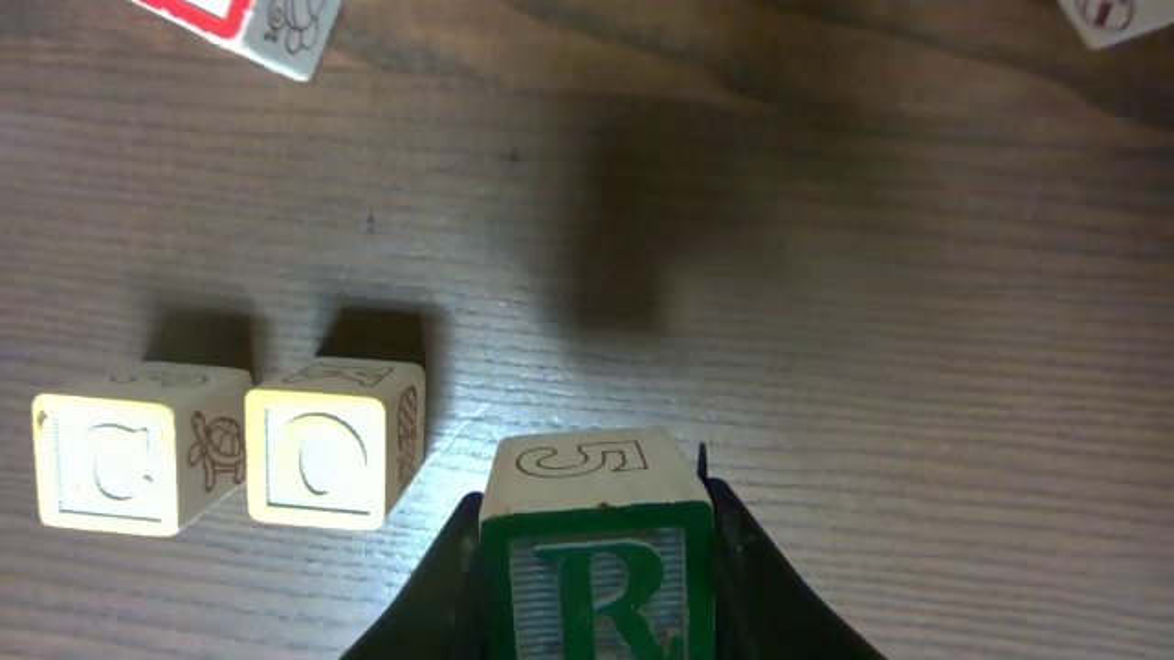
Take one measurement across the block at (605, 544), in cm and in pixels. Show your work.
True size ≈ 2.8 cm
Edge pixels: (483, 547), (711, 543)
Apparent size = √((711 − 483)² + (547 − 543)²) = 228 px
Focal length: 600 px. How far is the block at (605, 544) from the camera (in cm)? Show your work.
Distance from the camera = focal length × true size ÷ apparent size = 600 × 2.8 ÷ 228 = 7.4 cm
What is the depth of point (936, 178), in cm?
14.1
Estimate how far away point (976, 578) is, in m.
0.158
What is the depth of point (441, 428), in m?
0.154
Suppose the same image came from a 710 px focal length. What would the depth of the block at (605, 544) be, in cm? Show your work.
Distance from the camera = focal length × true size ÷ apparent size = 710 × 2.8 ÷ 228 = 8.7 cm
